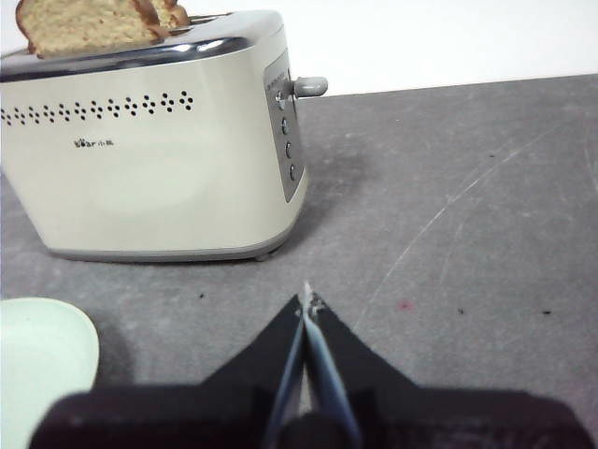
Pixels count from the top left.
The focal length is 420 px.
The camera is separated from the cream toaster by 300 millimeters.
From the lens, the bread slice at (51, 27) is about 300 millimeters away.
